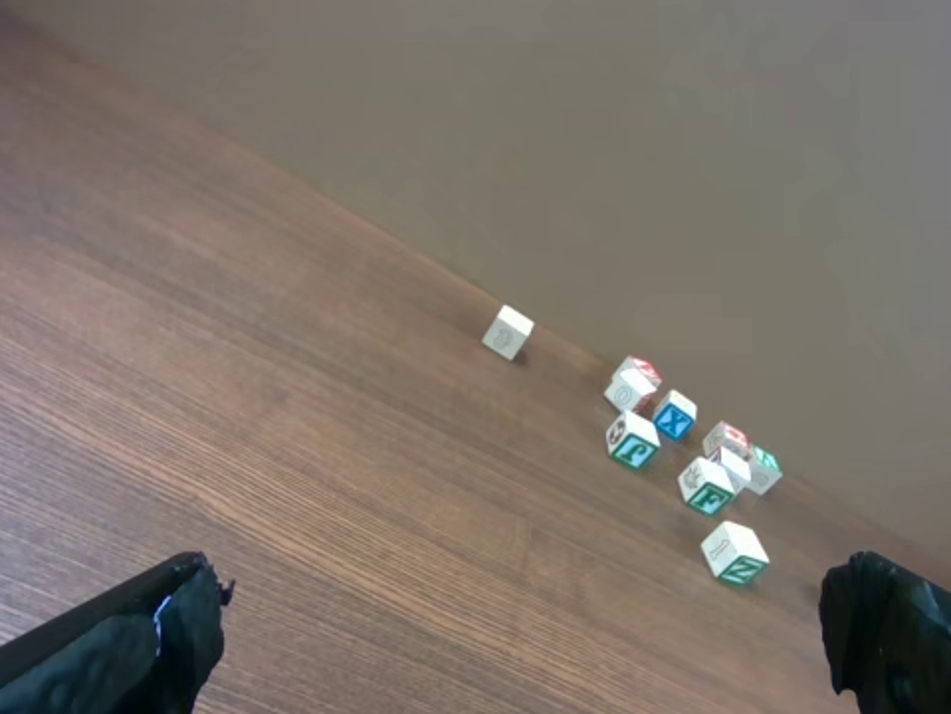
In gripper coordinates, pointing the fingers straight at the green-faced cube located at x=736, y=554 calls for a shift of 142 millimeters right and 250 millimeters down.
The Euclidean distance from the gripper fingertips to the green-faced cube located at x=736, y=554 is 397 millimeters.
